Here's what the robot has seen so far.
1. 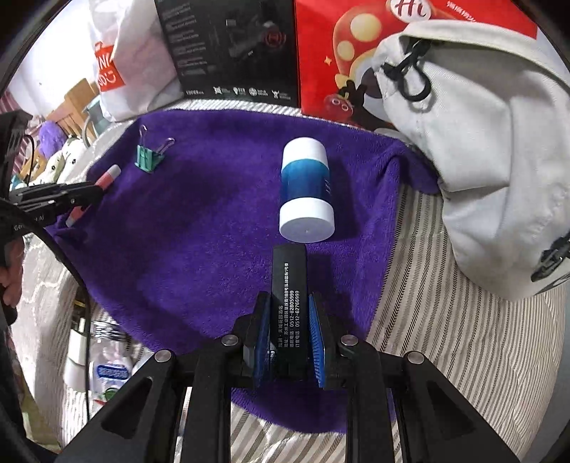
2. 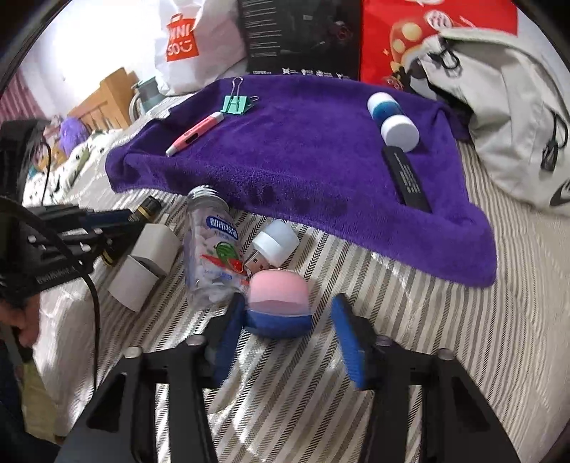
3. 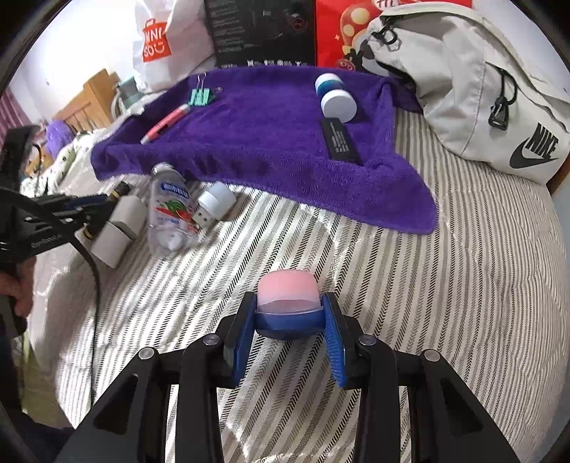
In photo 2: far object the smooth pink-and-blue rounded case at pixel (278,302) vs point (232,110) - point (232,110)
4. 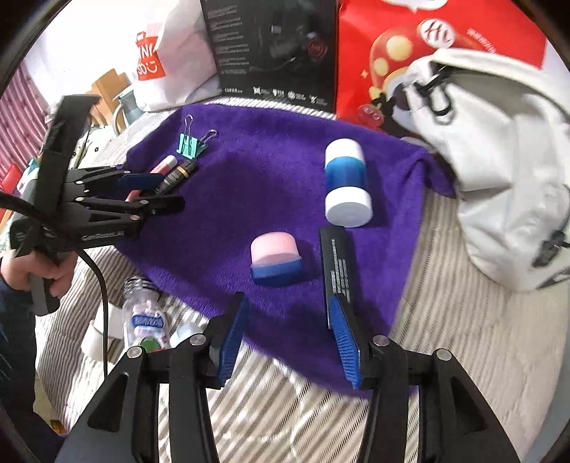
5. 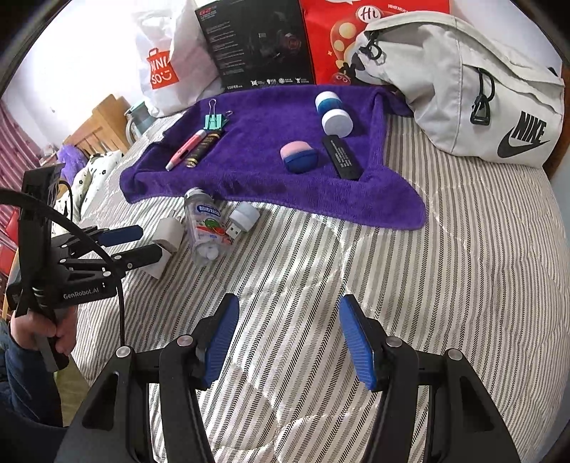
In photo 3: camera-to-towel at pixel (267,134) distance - 20.2 cm
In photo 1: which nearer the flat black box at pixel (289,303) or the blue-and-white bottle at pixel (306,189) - the flat black box
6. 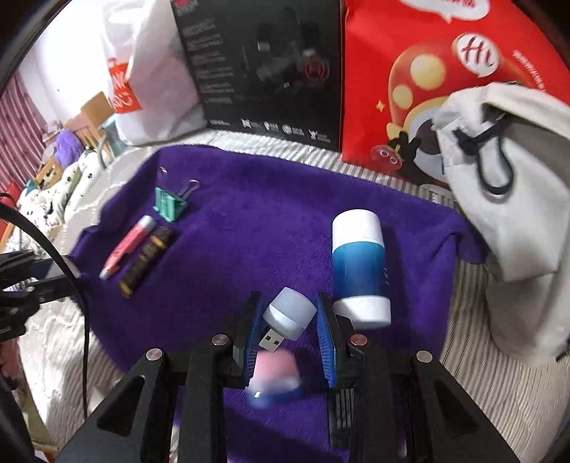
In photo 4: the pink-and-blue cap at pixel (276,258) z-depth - 14.7 cm
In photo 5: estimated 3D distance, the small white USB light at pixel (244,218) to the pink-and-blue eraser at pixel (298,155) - 8.5 cm
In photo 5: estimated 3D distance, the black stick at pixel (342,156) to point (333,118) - 5.3 cm
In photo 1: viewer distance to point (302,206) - 12.8 cm
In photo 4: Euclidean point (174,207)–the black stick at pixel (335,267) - 15.6 cm
